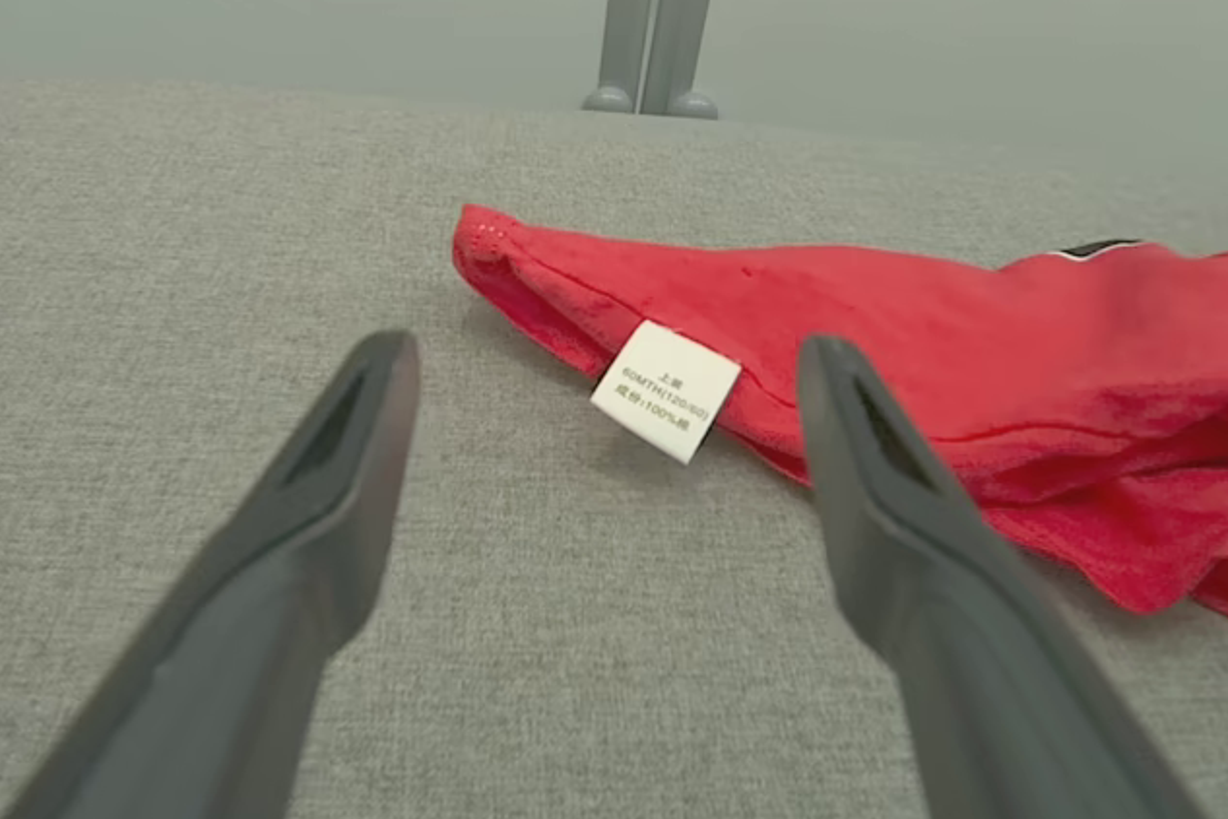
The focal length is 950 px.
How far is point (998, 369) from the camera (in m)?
0.22
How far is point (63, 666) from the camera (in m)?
0.17
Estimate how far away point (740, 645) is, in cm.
18.9
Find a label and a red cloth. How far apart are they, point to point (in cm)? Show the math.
Label: at (668, 379), depth ≈ 21.2 cm
Red cloth: at (1143, 389), depth ≈ 19.7 cm
Gap in the image plane ≈ 9.9 cm
Depth gap = 21.2 - 19.7 = 1.5 cm
Total distance = √(gap in the image plane² + depth gap²) = √(9.9² + 1.5²) = 10.0 cm
